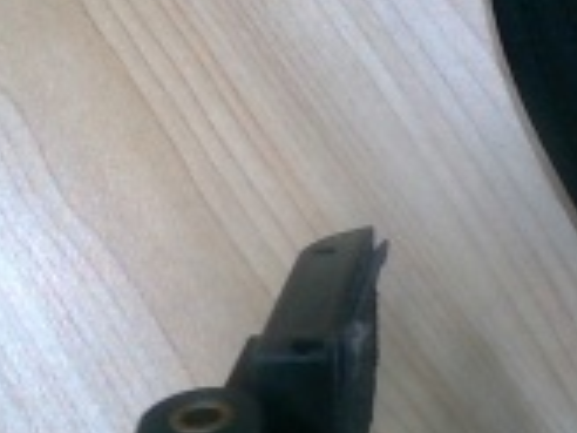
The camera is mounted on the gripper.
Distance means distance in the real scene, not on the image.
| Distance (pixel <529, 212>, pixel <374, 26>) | 5.1 centimetres |
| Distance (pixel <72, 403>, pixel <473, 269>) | 7.8 centimetres |
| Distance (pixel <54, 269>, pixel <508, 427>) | 9.0 centimetres |
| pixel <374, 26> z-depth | 16.4 centimetres |
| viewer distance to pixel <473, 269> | 14.7 centimetres |
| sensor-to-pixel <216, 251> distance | 15.1 centimetres |
